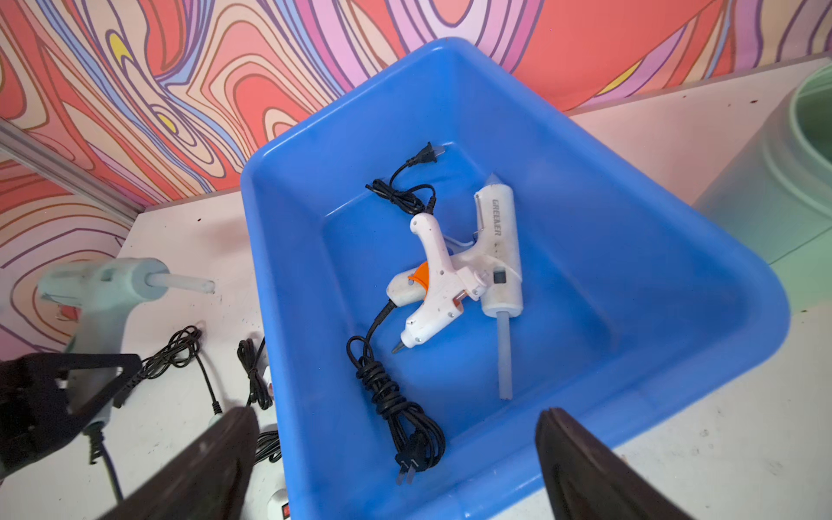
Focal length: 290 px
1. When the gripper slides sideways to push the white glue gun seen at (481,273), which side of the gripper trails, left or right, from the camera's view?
left
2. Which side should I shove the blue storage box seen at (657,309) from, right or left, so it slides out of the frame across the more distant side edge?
right
